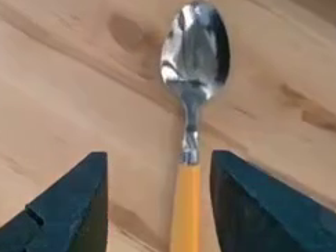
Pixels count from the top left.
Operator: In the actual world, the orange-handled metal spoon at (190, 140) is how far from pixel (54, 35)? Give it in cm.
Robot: approx 11.0 centimeters
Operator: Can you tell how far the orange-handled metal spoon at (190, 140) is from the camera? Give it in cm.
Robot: Depth: 28.8 centimeters.
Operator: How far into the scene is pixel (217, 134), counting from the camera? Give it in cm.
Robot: Its depth is about 29.0 centimeters.
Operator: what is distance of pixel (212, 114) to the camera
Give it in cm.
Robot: Around 28.8 centimeters.
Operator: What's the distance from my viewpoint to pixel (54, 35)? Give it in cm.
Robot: Maybe 28.0 centimeters.
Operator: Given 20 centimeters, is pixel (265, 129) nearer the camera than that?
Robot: no
